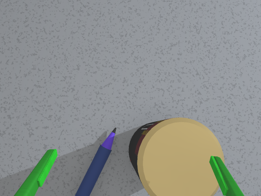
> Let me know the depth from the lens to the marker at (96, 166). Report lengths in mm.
about 248mm
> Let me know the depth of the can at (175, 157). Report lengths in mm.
about 164mm
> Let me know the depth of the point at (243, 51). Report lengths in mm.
about 306mm
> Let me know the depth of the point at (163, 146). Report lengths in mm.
about 165mm
